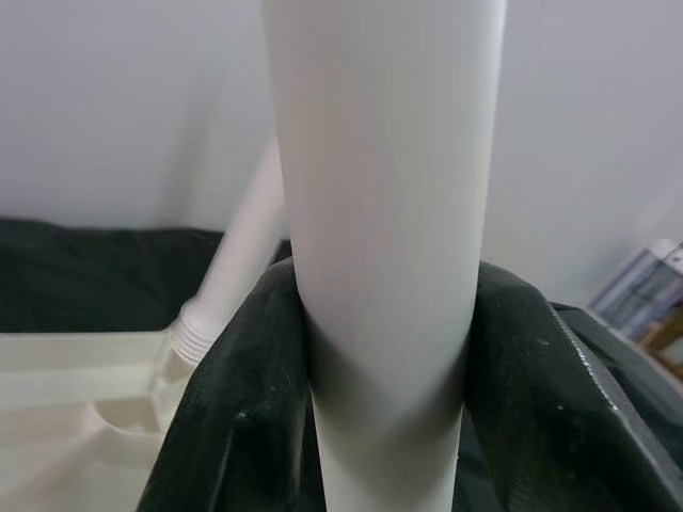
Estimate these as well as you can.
<question>The tube seen at (384, 212) vs pixel (184, 309): is the first one farther from the camera?</question>
<answer>no</answer>
<question>Give me the depth of pixel (220, 268).</question>
<answer>32 cm</answer>
<question>depth of pixel (194, 84) relative to pixel (356, 265), how much more</question>
<answer>40 cm</answer>
<question>Q: distance between pixel (220, 268) and the tube seen at (384, 212)?</question>
<answer>28 cm</answer>
<question>If I'm looking through this camera, how far away is pixel (332, 308)?</question>
<answer>7 cm</answer>
<question>Is the separation between pixel (445, 288) and the camera under 10 cm?</question>
<answer>yes</answer>
<question>Estimate the distance that separates pixel (194, 84) and pixel (445, 288).</question>
<answer>47 cm</answer>
<question>What's the depth of pixel (344, 347) in this frame?</question>
<answer>7 cm</answer>
